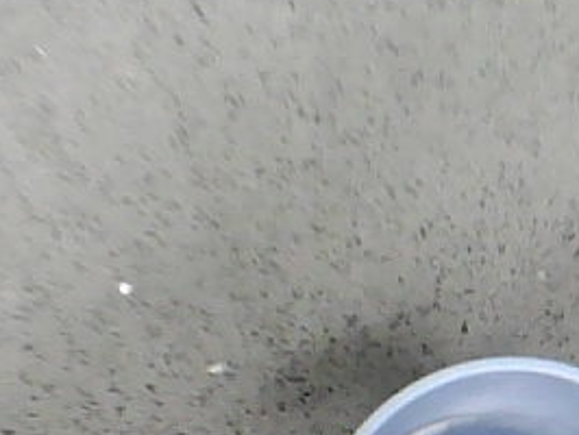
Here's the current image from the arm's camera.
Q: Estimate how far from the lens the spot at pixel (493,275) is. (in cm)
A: 31.7 cm
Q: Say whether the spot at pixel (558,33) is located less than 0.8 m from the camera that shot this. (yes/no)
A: Yes
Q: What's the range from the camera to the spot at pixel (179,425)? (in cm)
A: 30.6 cm
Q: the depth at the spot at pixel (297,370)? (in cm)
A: 31.0 cm
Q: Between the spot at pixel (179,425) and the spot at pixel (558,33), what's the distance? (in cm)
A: 17.0 cm
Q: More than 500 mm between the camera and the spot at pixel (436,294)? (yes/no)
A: No
